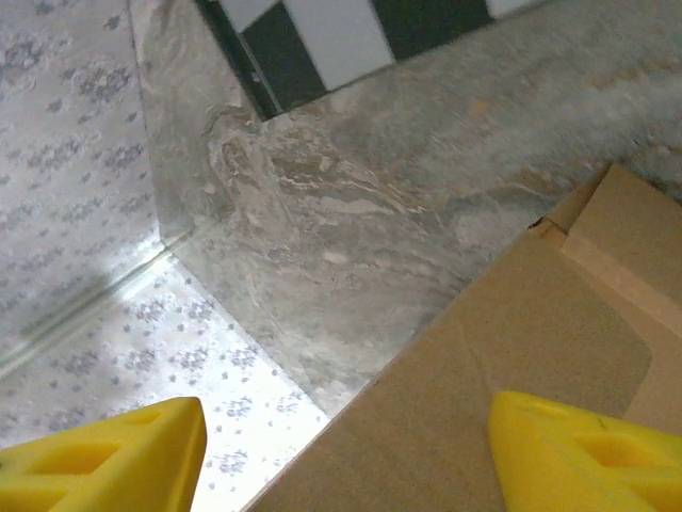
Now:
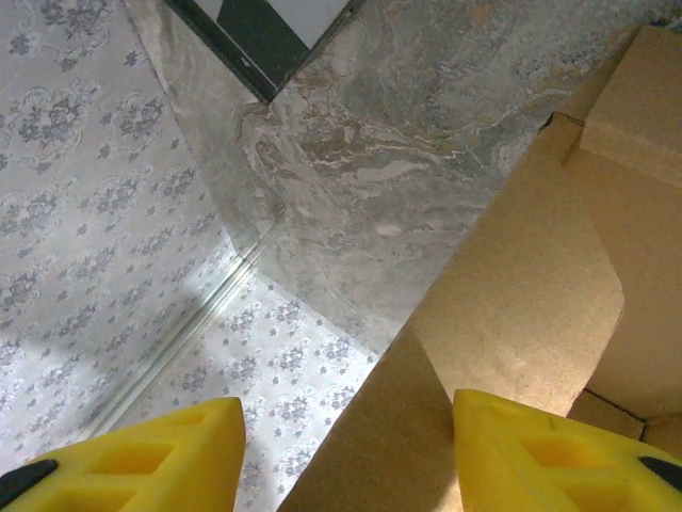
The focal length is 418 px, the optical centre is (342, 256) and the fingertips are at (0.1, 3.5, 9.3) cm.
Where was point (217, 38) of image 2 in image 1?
[233, 46]
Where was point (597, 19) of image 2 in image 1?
[566, 144]
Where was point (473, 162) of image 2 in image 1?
[434, 221]
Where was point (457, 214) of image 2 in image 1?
[405, 260]
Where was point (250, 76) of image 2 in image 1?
[258, 91]
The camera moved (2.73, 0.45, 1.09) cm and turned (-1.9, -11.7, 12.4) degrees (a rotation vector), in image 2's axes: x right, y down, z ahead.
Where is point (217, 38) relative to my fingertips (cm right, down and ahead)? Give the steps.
Same point in image 1: (233, 46)
Lens distortion: small
With the camera's turn undone = (233, 46) rotated by (1.9, 11.7, -12.4) degrees = (277, 56)
Shift in x = 277 − 217 = 60 px
Pixels from centre = 277 − 342 = -65 px
Depth = (focal length × move right − pixels from centre × move ahead) / shift = (418 × 2.73 − (-65) × 1.09) / 60 = (1141.14 − (-70.85)) / 60 = 1211.99 / 60 = 20.2 cm
Right of the camera = (x − centre x) × depth / focal length = (217 − 342) × 20.2 / 418 = -6.0 cm
Down from the camera = (y − centre y) × depth / focal length = (38 − 256) × 20.2 / 418 = -10.5 cm
From the fingertips = (right, down, depth) − fingertips = (-6.0, -10.5, 20.2) − (0.1, 3.5, 9.3) = (-6.1, -14.0, 10.9) cm
Between the fingers? no
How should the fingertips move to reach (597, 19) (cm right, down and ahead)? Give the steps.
Same point in image 1: (566, 144)
Lens distortion: small
With the camera's turn undone = (566, 144) rotated by (1.9, 11.7, -12.4) degrees = (657, 49)
Shift in x = 657 − 597 = 60 px
Pixels from centre = 657 − 342 = 315 px
Depth = (focal length × move right − pixels from centre × move ahead) / shift = (418 × 2.73 − 315 × 1.09) / 60 = (1141.14 − 343.35) / 60 = 797.79 / 60 = 13.3 cm
Right of the camera = (x − centre x) × depth / focal length = (597 − 342) × 13.3 / 418 = 8.1 cm
Down from the camera = (y − centre y) × depth / focal length = (19 − 256) × 13.3 / 418 = -7.5 cm
From the fingertips = (right, down, depth) − fingertips = (8.1, -7.5, 13.3) − (0.1, 3.5, 9.3) = (8.0, -11.0, 4.0) cm
Between the fingers? no
